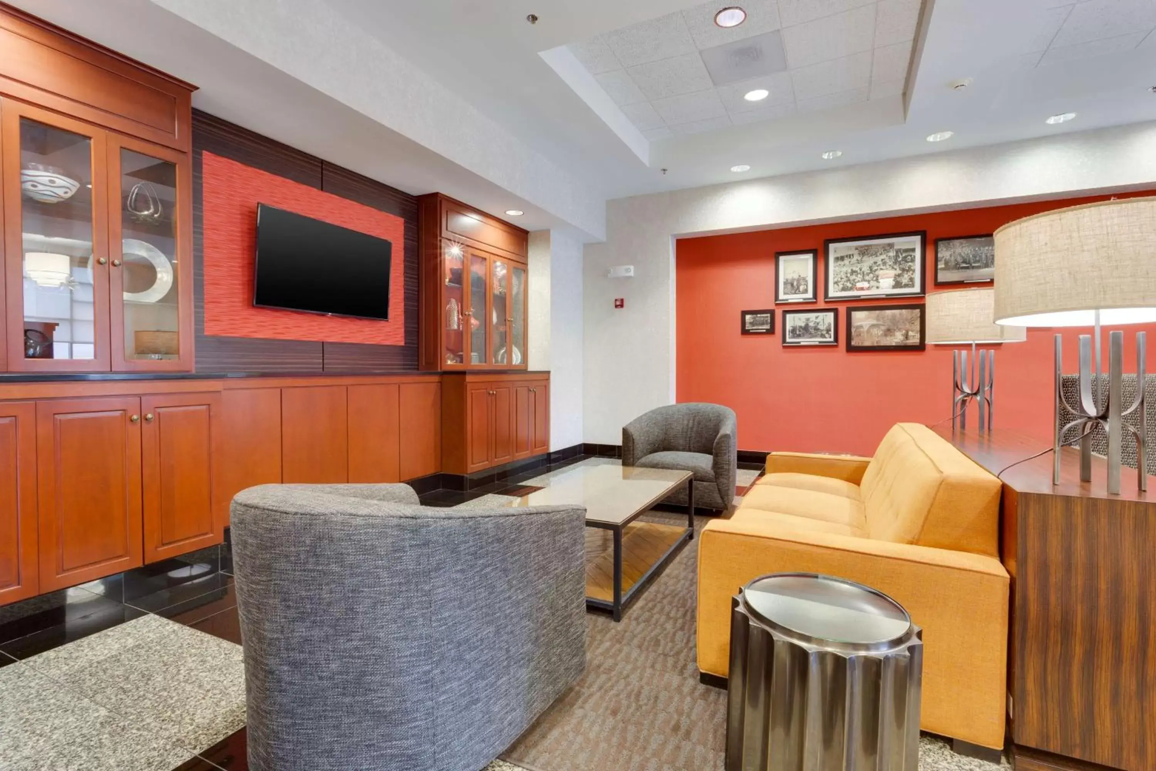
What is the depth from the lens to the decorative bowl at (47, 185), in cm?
225.8
